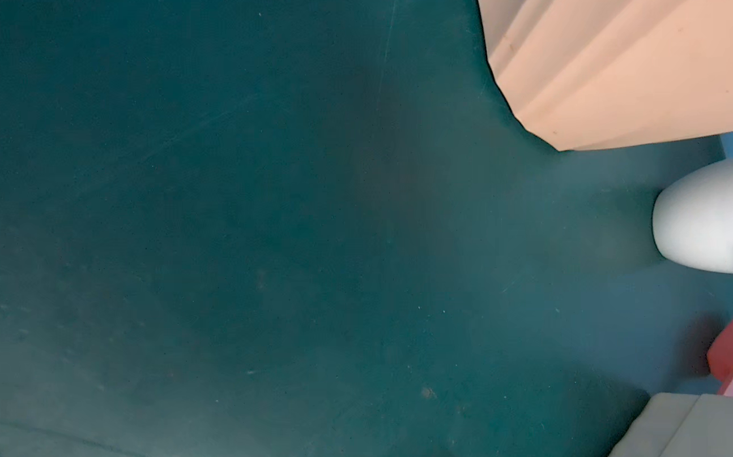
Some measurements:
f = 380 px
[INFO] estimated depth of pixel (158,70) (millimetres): 168
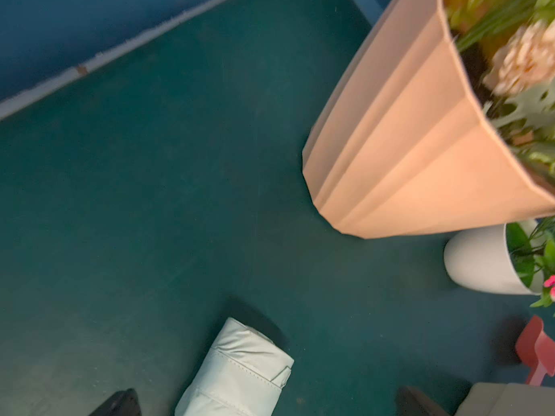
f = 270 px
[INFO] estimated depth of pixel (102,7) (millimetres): 255
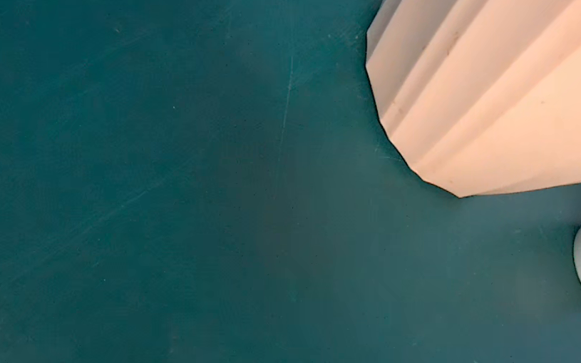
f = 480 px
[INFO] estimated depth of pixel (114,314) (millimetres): 208
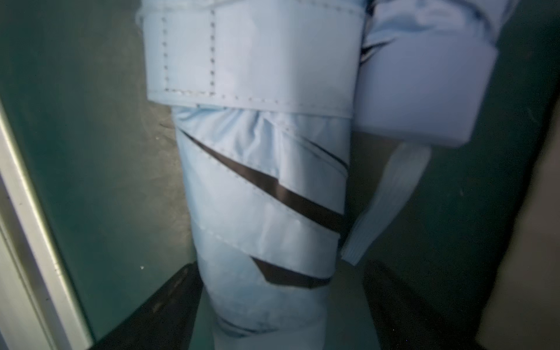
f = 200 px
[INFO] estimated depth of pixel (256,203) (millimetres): 64
